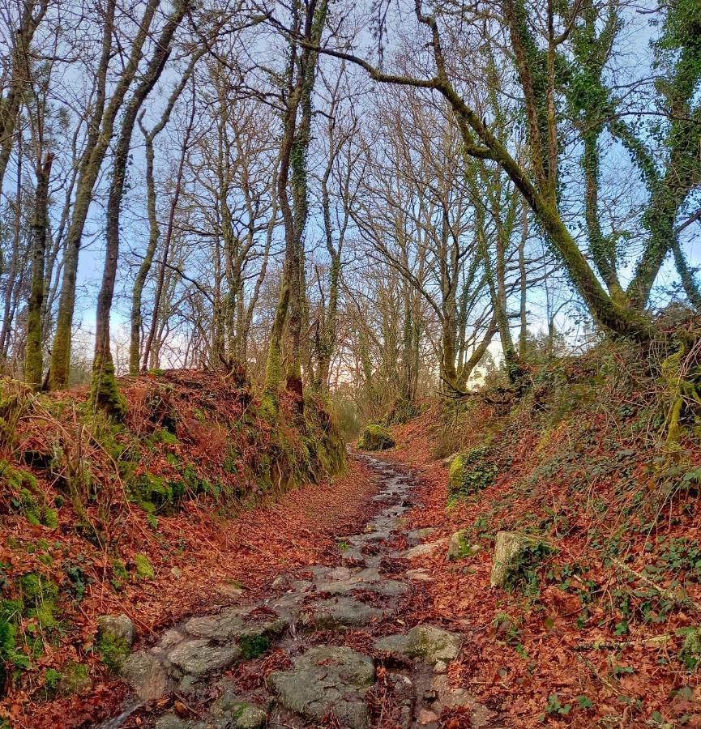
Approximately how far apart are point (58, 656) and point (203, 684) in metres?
1.02

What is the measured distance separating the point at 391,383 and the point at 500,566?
82.0 ft

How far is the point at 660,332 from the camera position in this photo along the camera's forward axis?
643 centimetres

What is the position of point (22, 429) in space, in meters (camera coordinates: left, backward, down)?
(3.44, -5.02, 0.68)

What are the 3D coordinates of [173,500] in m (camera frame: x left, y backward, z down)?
(2.31, -6.23, 1.77)

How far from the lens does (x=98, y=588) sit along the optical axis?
13.7 feet

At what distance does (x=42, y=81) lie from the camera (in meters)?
8.59

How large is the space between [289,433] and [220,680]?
7.15 meters

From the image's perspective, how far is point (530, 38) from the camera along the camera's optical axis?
33.8ft

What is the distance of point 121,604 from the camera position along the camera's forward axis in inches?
165

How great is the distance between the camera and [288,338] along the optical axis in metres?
12.5

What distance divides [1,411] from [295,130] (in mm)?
10672

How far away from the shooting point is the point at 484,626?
163 inches

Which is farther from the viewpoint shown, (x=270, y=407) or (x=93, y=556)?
(x=270, y=407)

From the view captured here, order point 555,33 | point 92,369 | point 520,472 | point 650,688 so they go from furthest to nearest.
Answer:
point 555,33 > point 520,472 > point 92,369 > point 650,688

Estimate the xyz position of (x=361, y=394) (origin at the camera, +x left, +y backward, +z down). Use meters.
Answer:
(-0.85, -35.75, 2.21)

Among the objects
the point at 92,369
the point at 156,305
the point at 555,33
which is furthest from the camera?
the point at 156,305

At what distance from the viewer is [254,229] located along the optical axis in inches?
626

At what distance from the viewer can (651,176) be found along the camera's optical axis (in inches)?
429

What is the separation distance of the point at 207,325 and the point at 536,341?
11.4 m

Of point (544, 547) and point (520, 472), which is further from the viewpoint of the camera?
point (520, 472)

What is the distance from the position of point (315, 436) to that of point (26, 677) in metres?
9.72

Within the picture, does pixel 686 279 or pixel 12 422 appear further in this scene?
pixel 686 279
